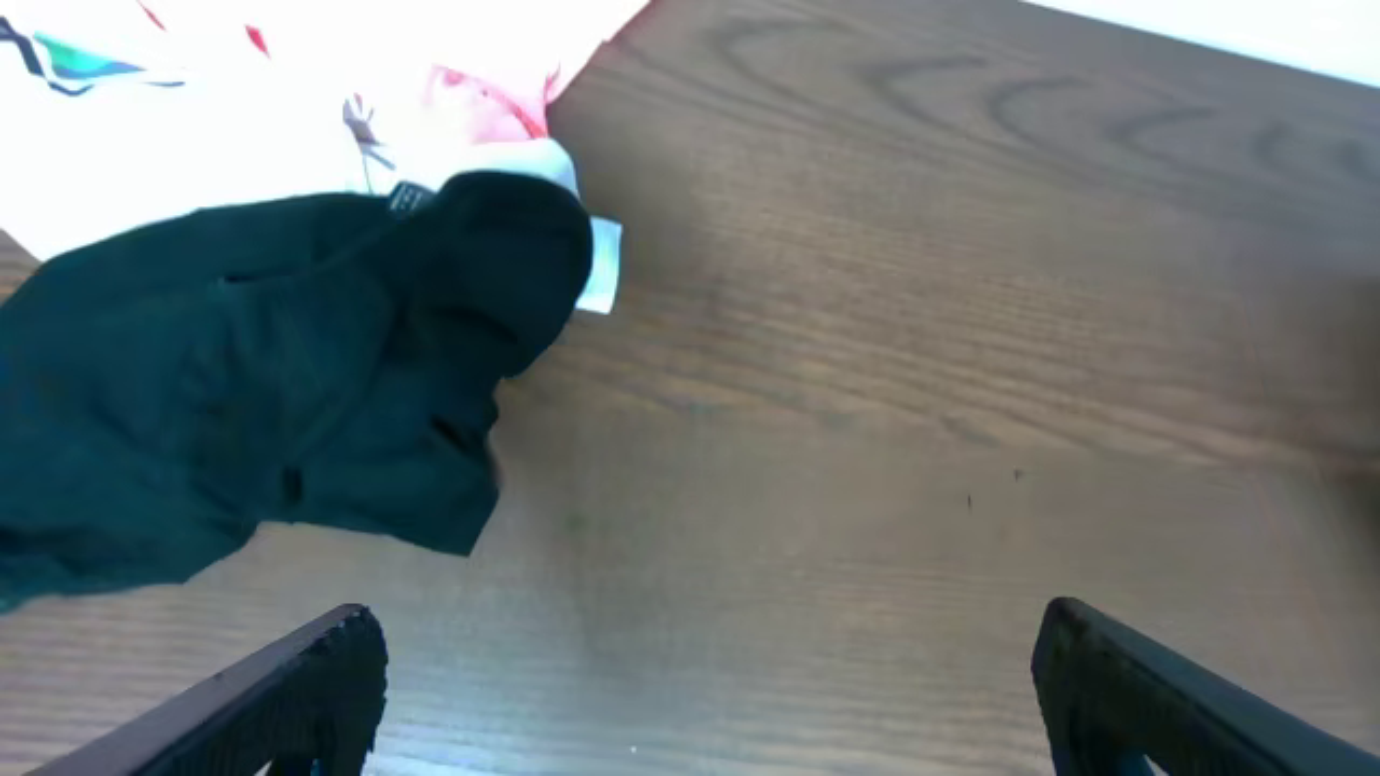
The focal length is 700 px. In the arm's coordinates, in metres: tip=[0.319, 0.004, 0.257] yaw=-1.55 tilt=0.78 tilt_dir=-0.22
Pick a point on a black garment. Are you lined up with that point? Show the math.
Black garment: at (261, 352)
Spot straight below the gripper: (562, 612)
Offset right in the picture ≈ -0.136 m
Offset up in the picture ≈ 0.103 m
Picture right, in the arm's axes = (cos(yaw), sin(yaw)) = (cos(-1.55), sin(-1.55)) = (0.021, -1.000)
Picture up, in the arm's axes = (-sin(yaw), cos(yaw)) = (1.000, 0.021)
Move = offset right × picture right + offset up × picture up = -0.136 × (0.021, -1.000) + 0.103 × (1.000, 0.021) = (0.100, 0.138) m
Goal = tip + move = (0.319, 0.004) + (0.100, 0.138) = (0.419, 0.142) m
Distance to move = √(0.100² + 0.138²) = 0.170 m
Lined up (within 0.02 m)? 0.170 ≥ 0.02, so no
